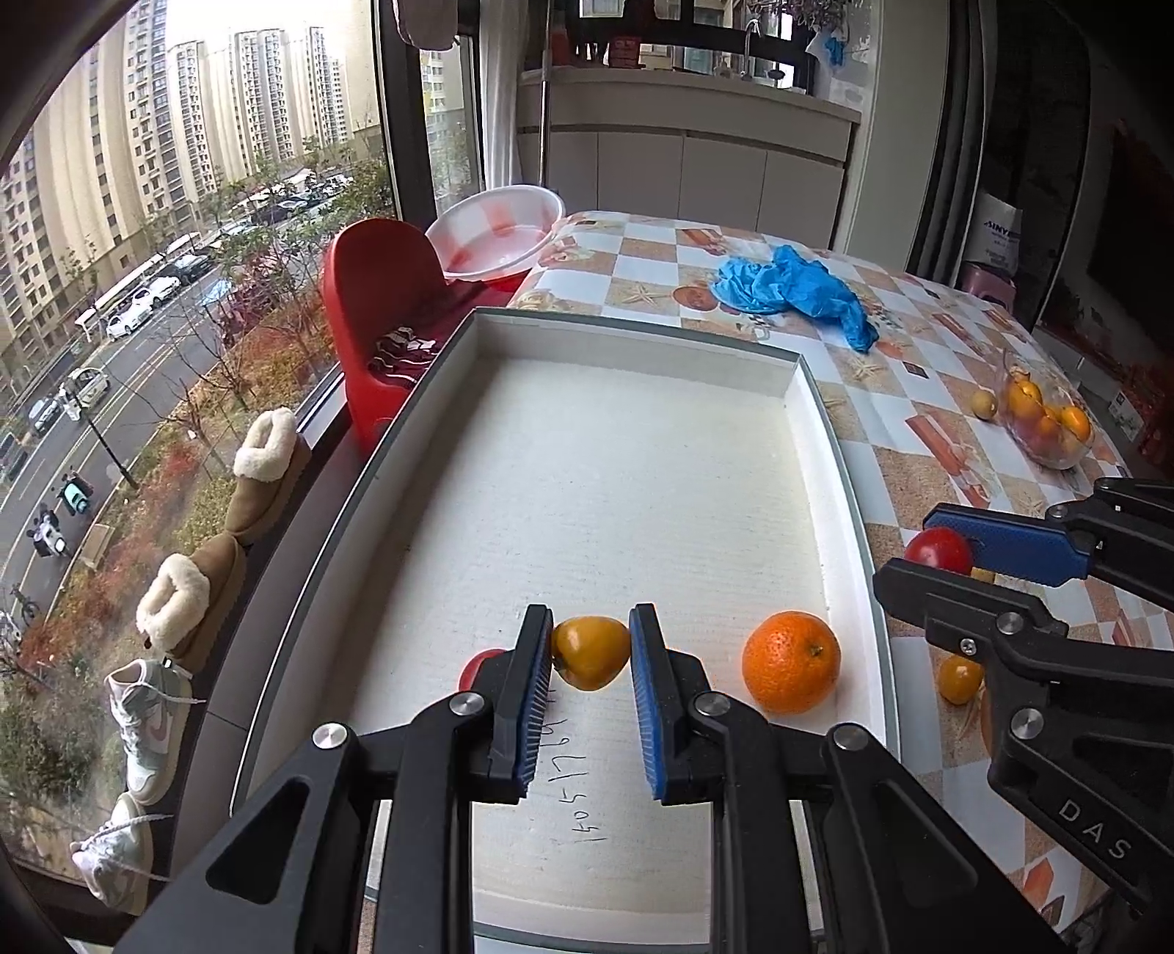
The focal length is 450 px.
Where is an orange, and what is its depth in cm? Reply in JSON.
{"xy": [792, 654], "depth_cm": 13.3}
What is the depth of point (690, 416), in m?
0.25
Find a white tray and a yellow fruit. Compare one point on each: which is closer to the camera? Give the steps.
White tray: at (577, 465), depth ≈ 22.3 cm
Yellow fruit: at (588, 647), depth ≈ 10.7 cm
Depths: 10.7 < 22.3
Closer: yellow fruit
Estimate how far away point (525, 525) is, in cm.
19.8
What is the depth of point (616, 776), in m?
0.13
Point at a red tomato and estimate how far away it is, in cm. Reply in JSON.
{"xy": [943, 548], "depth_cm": 9.8}
